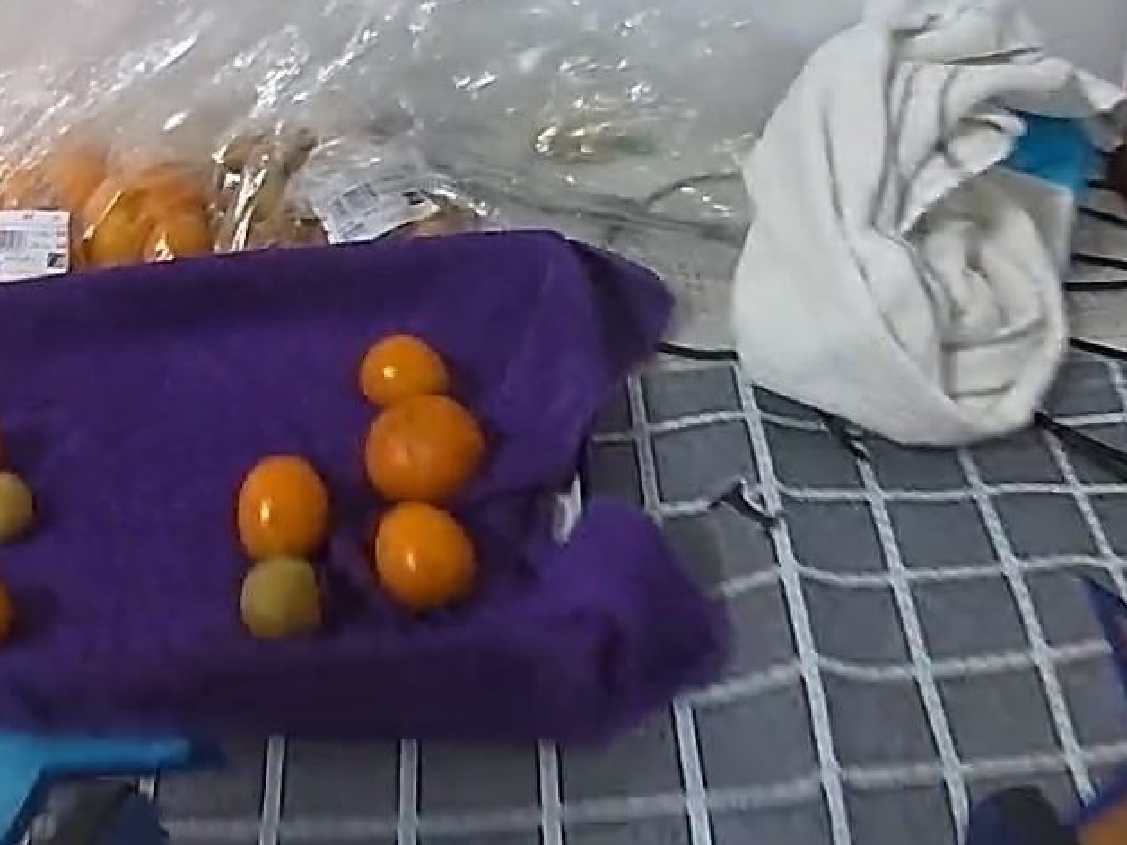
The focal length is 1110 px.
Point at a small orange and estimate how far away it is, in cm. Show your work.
Position in the image: (428, 445)
Edges: (366, 447), (483, 447)
Span in the image = 483 − 366 = 117 px
True span ≈ 4.1 cm
Distance = focal length × true span / span in the image = 1110 × 4.1 / 117 = 38.9 cm
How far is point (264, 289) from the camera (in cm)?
45.5
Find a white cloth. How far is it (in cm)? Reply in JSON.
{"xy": [896, 291], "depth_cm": 37.7}
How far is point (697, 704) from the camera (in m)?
0.340
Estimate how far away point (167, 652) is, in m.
0.318
